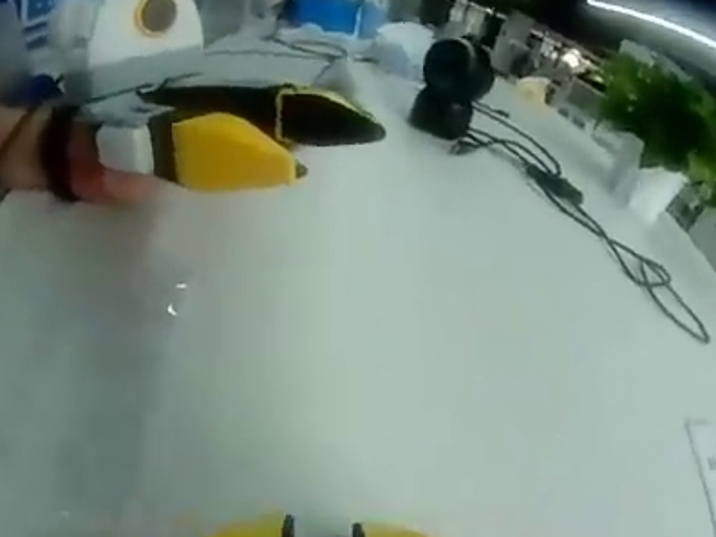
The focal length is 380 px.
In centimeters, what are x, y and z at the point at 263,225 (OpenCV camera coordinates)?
(-6.2, -3.0, 24.7)

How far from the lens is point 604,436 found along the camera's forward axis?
0.618 ft

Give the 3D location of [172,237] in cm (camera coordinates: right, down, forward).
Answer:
(-11.3, -2.3, 21.7)

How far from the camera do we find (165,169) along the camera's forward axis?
0.13m

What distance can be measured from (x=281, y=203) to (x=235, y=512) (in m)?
0.21

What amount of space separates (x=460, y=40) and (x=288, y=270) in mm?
401

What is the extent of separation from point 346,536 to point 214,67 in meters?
0.66

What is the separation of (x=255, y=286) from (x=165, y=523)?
13.0cm

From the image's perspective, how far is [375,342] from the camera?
0.20 meters

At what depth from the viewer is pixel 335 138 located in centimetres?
17.4

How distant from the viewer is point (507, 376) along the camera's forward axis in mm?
203

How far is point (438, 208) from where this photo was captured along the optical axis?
0.33 meters

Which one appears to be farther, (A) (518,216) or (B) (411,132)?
(B) (411,132)

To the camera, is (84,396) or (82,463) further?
(84,396)

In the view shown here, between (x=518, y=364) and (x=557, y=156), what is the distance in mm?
593

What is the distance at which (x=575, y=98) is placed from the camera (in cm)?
287.5

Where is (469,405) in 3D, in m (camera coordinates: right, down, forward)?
(0.058, 0.068, 0.181)

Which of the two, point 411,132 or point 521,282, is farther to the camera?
point 411,132

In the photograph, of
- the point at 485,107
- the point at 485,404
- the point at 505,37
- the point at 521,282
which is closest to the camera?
the point at 485,404

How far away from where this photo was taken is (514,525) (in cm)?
13.5

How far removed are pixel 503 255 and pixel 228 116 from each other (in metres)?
0.25

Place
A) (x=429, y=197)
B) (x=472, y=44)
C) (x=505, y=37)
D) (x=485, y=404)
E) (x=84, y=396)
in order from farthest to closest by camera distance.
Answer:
(x=505, y=37) → (x=472, y=44) → (x=429, y=197) → (x=485, y=404) → (x=84, y=396)

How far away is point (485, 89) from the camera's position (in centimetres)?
44.0
